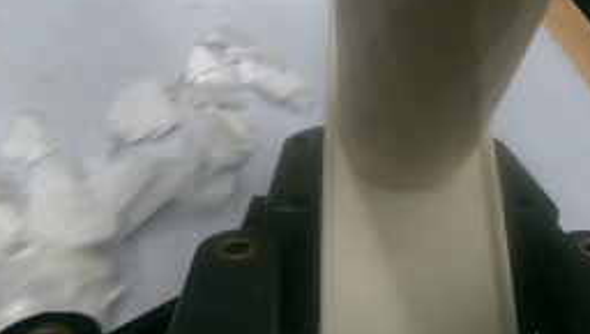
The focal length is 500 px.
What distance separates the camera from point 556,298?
67 millimetres

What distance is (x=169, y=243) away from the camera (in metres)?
0.19

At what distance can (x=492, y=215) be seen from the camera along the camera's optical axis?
78mm

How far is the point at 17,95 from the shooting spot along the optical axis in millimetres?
202

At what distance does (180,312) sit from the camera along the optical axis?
6.2cm

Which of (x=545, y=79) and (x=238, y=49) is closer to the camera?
(x=238, y=49)

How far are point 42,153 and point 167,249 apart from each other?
5.8 cm

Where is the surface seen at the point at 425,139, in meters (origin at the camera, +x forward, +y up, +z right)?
(0.077, 0.004, 0.021)

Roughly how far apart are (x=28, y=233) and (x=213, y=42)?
118 millimetres

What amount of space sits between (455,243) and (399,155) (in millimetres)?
17

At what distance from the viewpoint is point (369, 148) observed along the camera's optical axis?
8.4 centimetres

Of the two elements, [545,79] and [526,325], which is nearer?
[526,325]

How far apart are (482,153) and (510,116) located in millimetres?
220

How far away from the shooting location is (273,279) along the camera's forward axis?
6.7 cm

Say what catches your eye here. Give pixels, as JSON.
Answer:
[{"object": "handle", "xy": [415, 54]}]

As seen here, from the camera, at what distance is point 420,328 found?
0.07 metres

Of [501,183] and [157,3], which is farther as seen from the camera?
[157,3]

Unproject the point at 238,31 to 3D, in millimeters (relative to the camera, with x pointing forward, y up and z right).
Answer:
(255, 68, -28)
